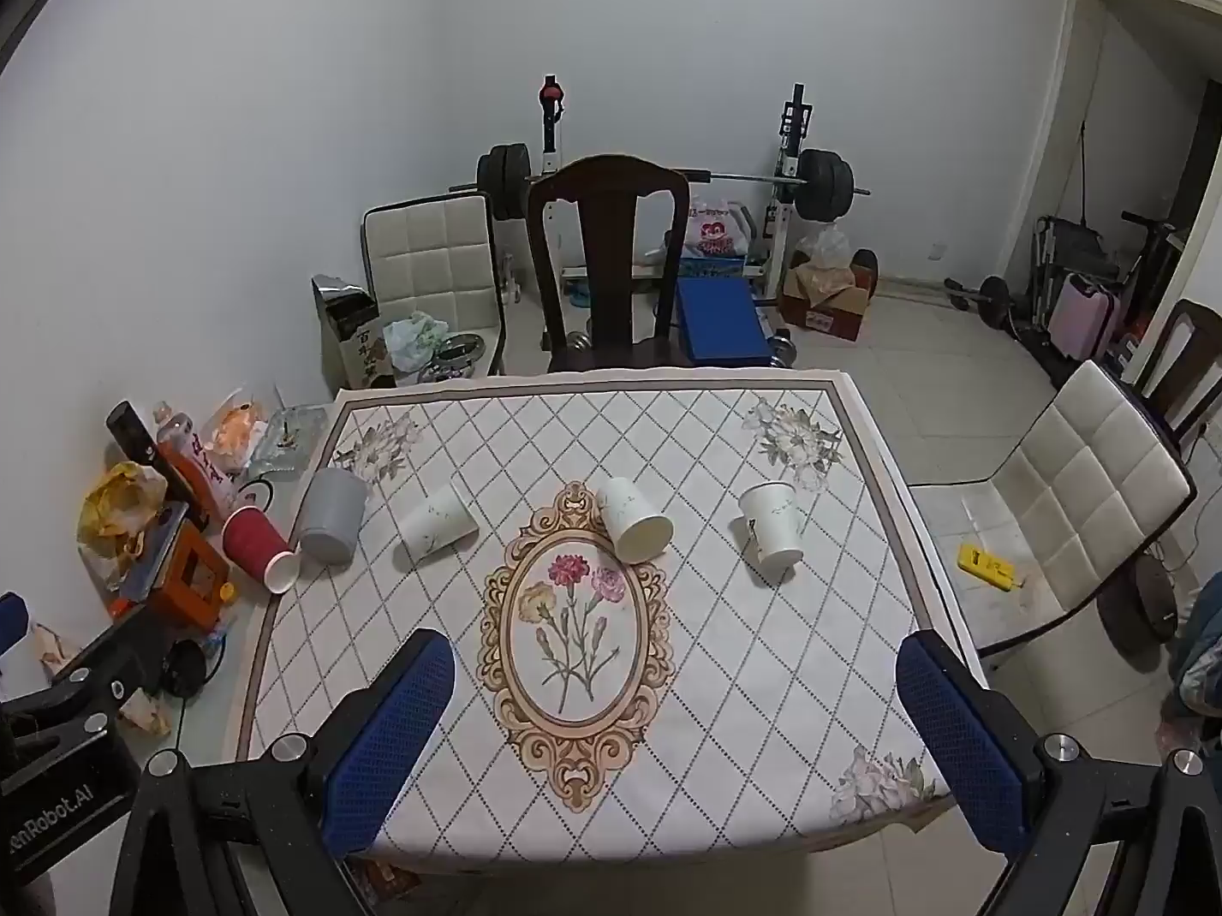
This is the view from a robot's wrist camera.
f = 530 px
**Question:** Working leftmost-first in the camera view, which should be grasped before the other, the red cup at (253,544) or the white paper cup at (638,532)?
**Answer:** The red cup

**Question:** If a person described the white paper cup at (638,532) as being to the left of the grey cup at (334,505) here, did they get it right?
**Answer:** No

